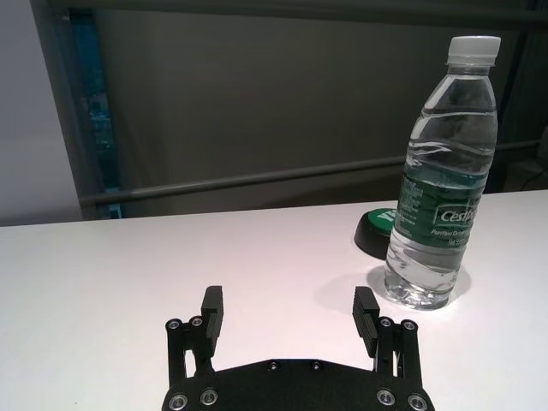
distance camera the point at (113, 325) 29.1 cm
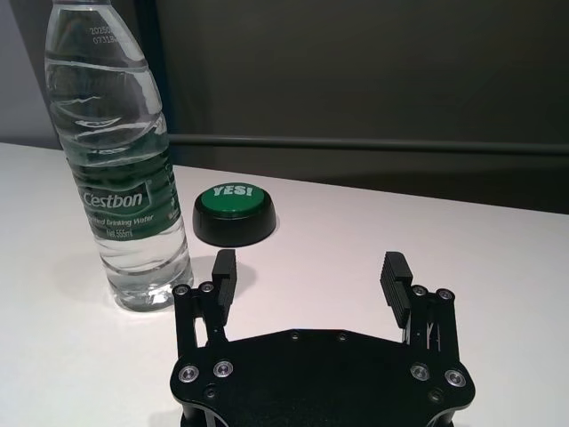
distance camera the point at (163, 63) 88.0 cm
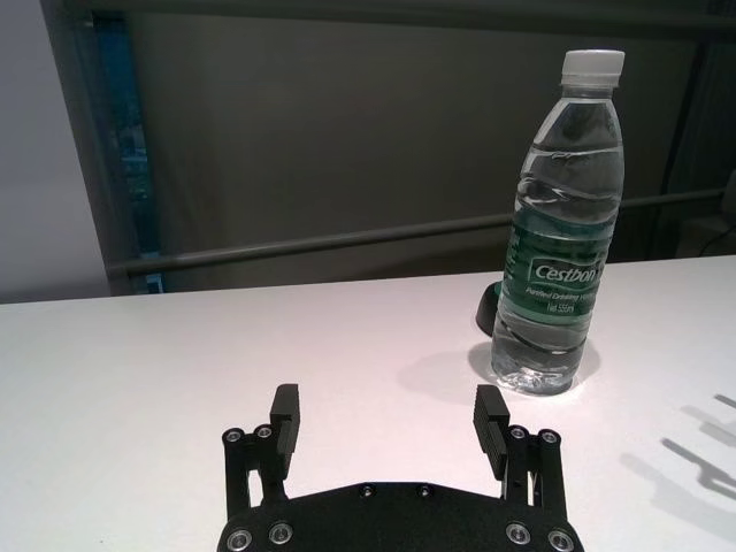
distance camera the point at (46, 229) 45.5 cm
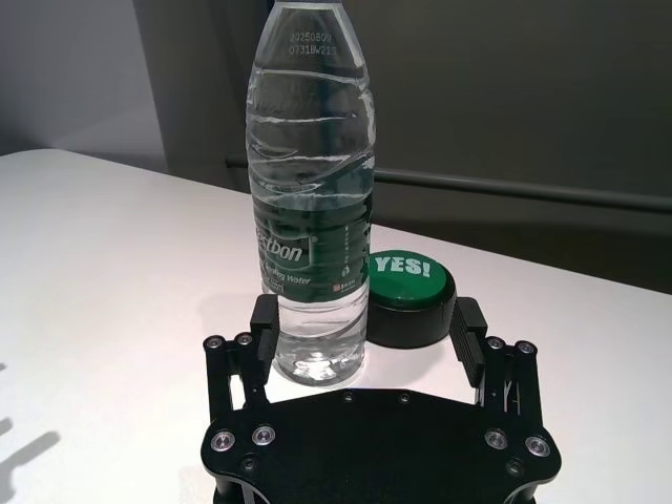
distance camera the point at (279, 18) 14.4 cm
